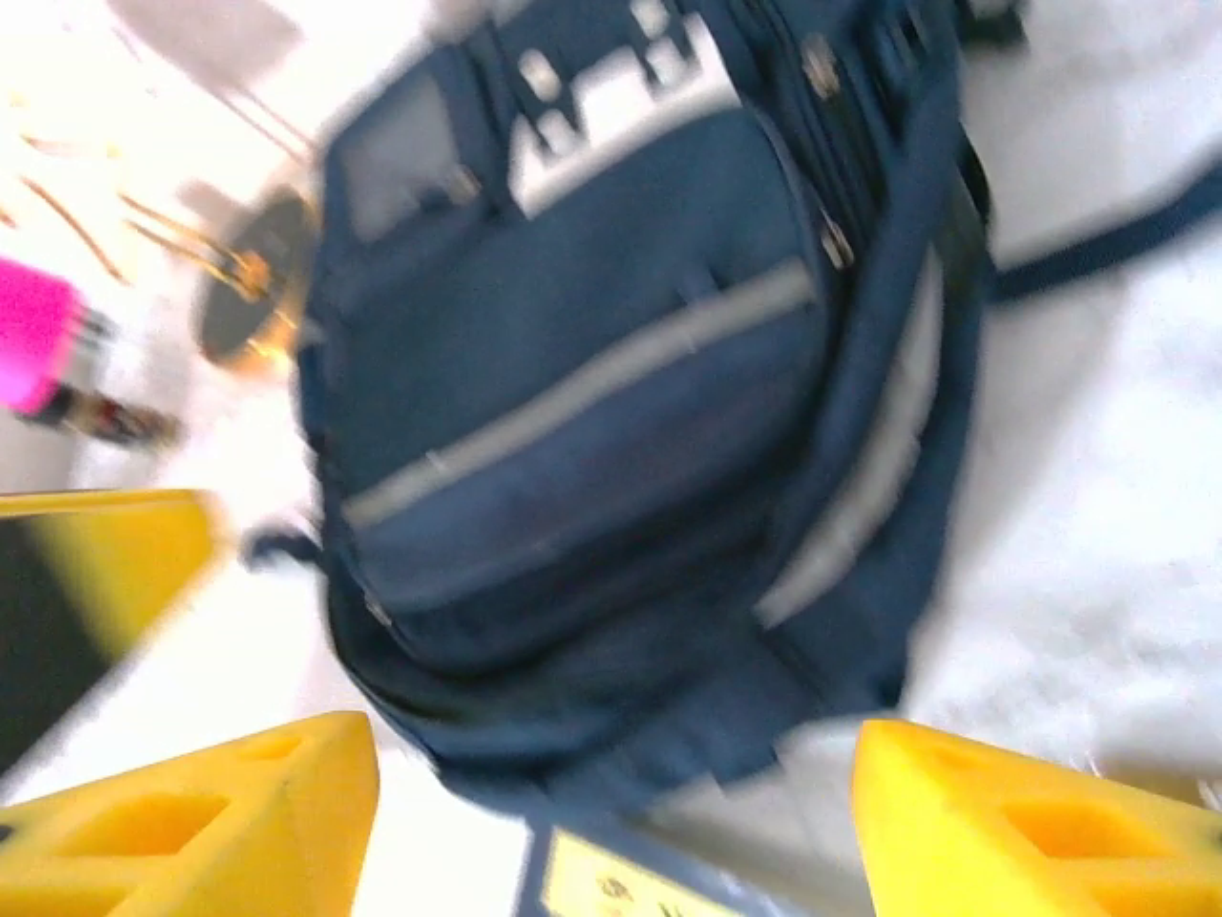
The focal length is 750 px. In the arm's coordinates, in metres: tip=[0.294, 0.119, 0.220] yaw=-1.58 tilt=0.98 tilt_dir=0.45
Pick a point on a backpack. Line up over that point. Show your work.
Backpack: pixel (634, 421)
Spot straight below the gripper: (955, 776)
Gap right in the picture: about -0.072 m
Gap up in the picture: about 0.117 m
Picture right, in the arm's axes = (cos(yaw), sin(yaw)) = (cos(-1.58), sin(-1.58)) = (-0.009, -1.000)
Picture up, in the arm's axes = (-sin(yaw), cos(yaw)) = (1.000, -0.009)
Move = gap right * picture right + gap up * picture up = -0.072 * (-0.009, -1.000) + 0.117 * (1.000, -0.009) = (0.118, 0.071) m
Target = tip + move = (0.294, 0.119) + (0.118, 0.071) = (0.412, 0.190) m
Distance to move = sqrt(0.118^2 + 0.071^2) = 0.138 m
Already lined up (within 0.02 m)? 0.138 >= 0.02, so no
